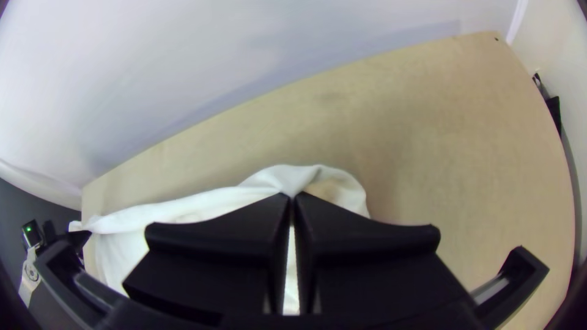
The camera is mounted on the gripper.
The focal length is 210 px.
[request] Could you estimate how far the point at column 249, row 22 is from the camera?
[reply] Looking through the camera, the point at column 249, row 22 is about 24.5 centimeters away.
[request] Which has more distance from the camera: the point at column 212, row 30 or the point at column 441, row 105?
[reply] Of the pair the point at column 441, row 105 and the point at column 212, row 30, the one farther out is the point at column 212, row 30.
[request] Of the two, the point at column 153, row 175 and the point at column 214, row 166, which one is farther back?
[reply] Seen from the camera, of the point at column 153, row 175 and the point at column 214, row 166 the further one is the point at column 153, row 175.
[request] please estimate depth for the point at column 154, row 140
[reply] The range from the camera to the point at column 154, row 140 is 42.8 centimeters.
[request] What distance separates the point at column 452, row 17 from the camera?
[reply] From where the picture was taken, the point at column 452, row 17 is about 24.2 centimeters away.
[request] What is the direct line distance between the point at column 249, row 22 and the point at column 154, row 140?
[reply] Straight-line distance, the point at column 249, row 22 to the point at column 154, row 140: 36.8 centimeters.
